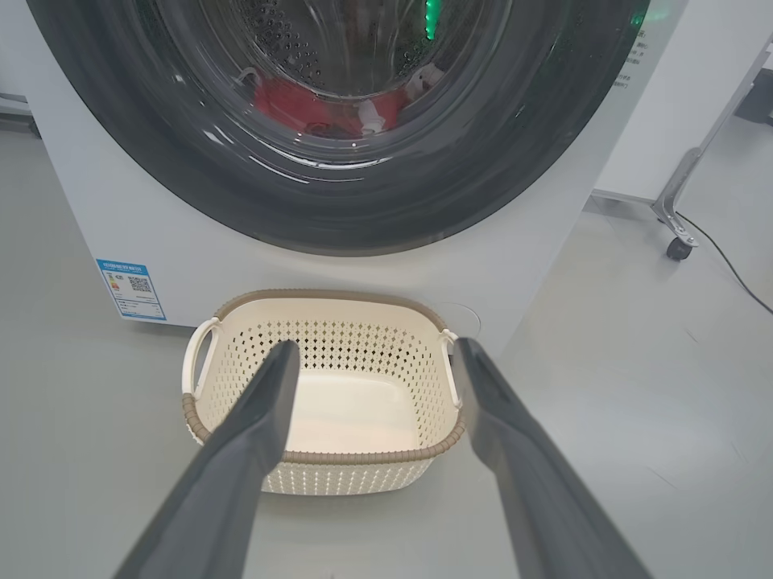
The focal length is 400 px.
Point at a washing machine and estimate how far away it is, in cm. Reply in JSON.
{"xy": [303, 143], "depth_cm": 39.3}
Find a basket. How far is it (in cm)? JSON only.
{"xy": [375, 412], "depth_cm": 54.2}
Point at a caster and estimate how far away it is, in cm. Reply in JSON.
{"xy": [679, 248], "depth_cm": 97.1}
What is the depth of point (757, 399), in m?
0.676
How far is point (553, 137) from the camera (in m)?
0.327
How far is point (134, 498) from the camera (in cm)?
42.5
